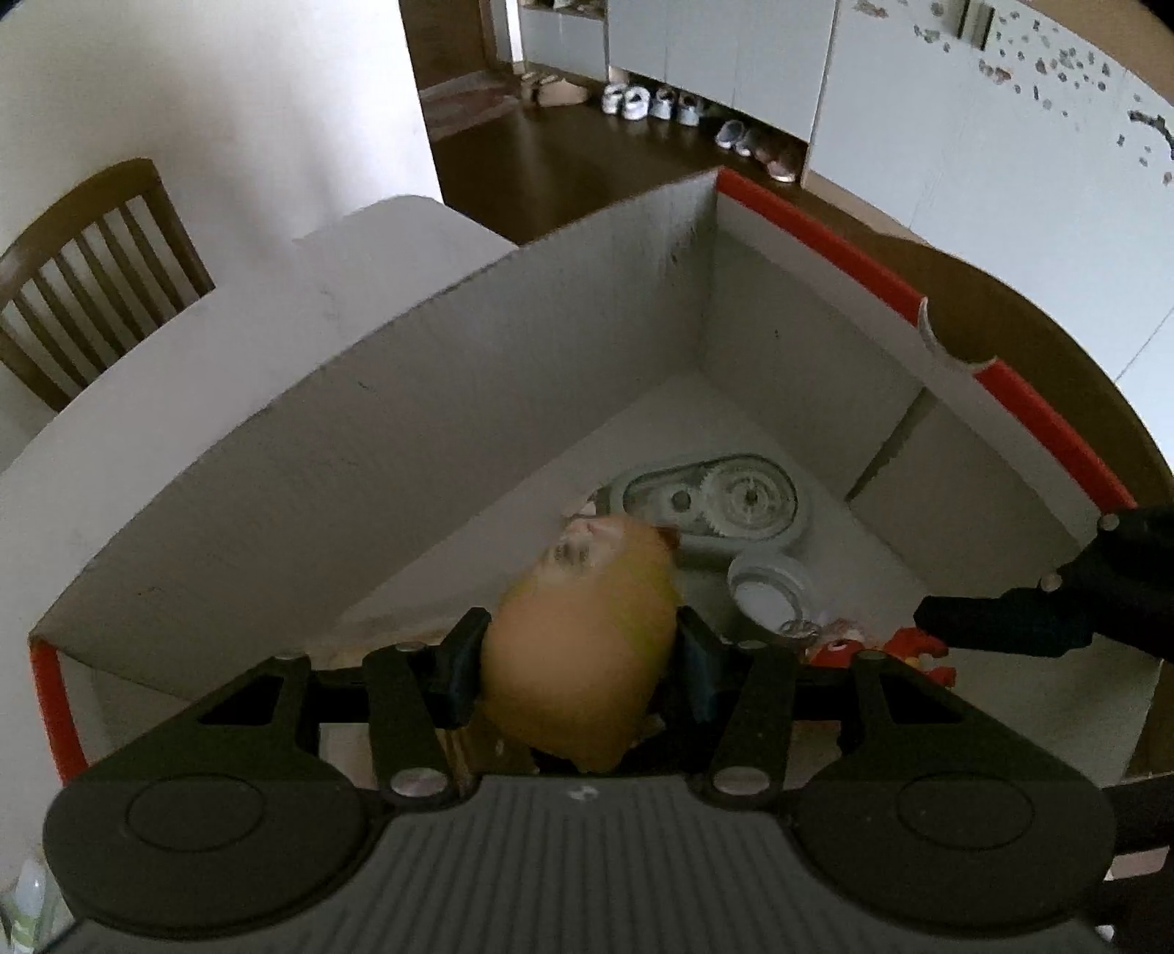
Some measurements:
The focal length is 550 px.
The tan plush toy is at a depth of 11.9 centimetres.
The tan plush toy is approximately 4.3 centimetres in width.
